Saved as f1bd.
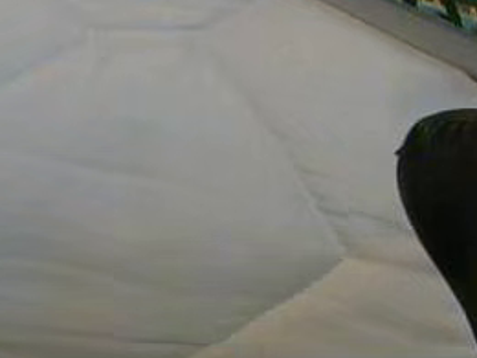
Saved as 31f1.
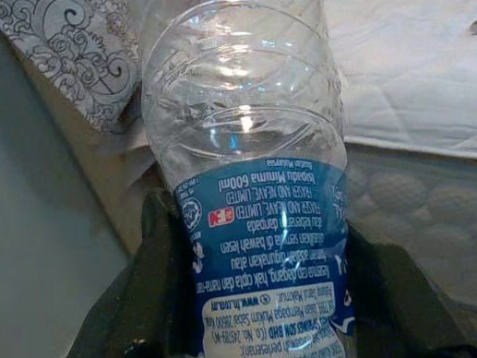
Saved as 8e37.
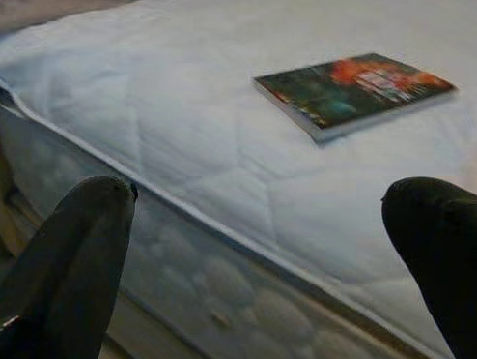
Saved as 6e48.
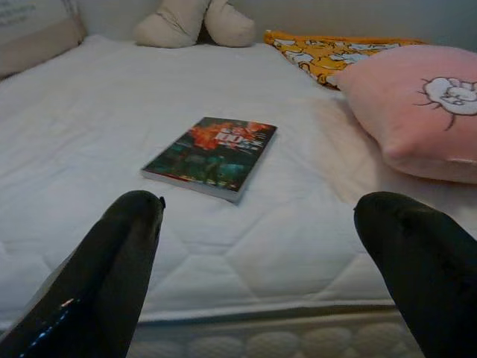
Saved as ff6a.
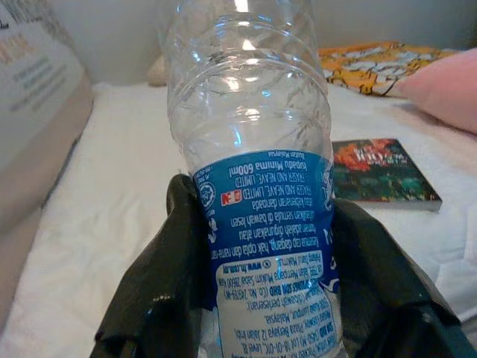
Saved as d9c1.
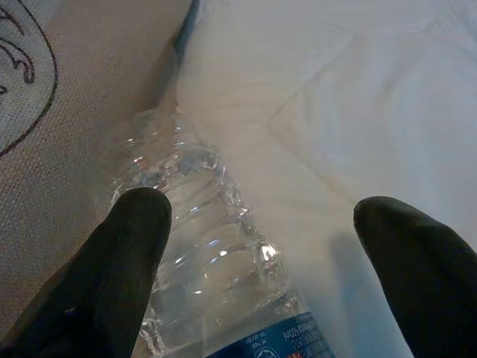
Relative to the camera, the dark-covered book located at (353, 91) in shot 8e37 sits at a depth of 17.5 inches.
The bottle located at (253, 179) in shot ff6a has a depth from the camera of 2.8 inches.
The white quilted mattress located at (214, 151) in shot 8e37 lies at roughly 16.1 inches from the camera.
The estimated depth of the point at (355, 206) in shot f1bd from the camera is 10.1 inches.
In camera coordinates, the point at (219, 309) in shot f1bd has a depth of 9.7 inches.
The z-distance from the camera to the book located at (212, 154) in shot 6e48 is 17.2 inches.
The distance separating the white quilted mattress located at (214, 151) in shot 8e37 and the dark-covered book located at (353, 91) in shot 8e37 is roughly 6.9 inches.
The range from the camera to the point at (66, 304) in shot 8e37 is 2.5 inches.
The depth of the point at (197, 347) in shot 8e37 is 20.5 inches.
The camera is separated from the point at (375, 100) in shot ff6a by 33.0 inches.
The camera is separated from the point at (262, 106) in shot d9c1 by 7.3 inches.
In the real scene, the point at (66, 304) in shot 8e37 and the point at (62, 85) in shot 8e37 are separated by 21.0 inches, point to point.
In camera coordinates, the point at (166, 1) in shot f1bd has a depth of 10.4 inches.
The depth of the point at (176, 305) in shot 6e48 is 12.3 inches.
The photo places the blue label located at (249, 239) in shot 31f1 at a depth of 2.8 inches.
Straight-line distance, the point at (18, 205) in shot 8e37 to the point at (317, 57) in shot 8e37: 25.3 inches.
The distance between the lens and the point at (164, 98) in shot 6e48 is 26.1 inches.
